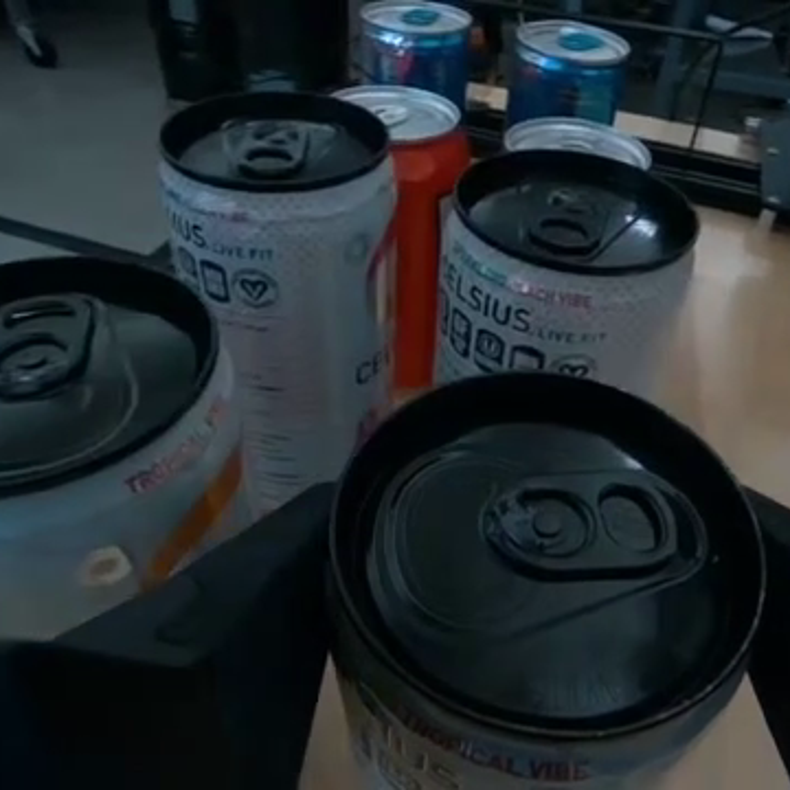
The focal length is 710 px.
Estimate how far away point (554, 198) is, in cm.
15.7
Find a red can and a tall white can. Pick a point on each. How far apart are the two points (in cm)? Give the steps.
Red can: pixel (420, 117), depth ≈ 27.0 cm
Tall white can: pixel (571, 233), depth ≈ 14.8 cm
Difference in the image plane ≈ 8.5 cm
Depth difference = 27.0 − 14.8 = 12.2 cm
Distance = √(difference in the image plane² + depth difference²) = √(8.5² + 12.2²) = 14.9 cm
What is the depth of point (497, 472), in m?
0.097
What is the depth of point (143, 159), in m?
2.435
